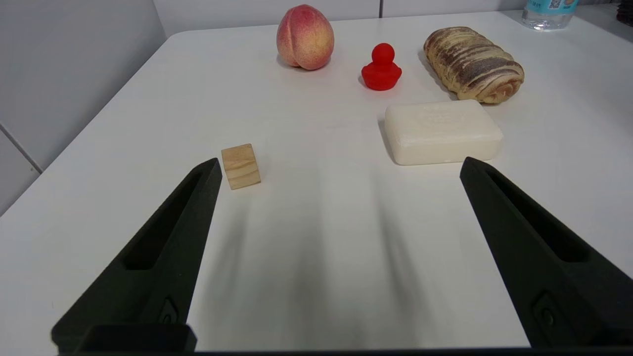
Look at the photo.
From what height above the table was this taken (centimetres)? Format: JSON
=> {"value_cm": 17.8}
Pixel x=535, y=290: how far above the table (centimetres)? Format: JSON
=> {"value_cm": 10.1}
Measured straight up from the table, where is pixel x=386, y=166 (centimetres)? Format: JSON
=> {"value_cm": 0.0}
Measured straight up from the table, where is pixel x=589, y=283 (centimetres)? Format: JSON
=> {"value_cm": 11.3}
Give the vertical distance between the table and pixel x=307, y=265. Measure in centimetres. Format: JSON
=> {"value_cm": 0.0}
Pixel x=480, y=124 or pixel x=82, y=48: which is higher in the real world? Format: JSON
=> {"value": "pixel x=82, y=48"}
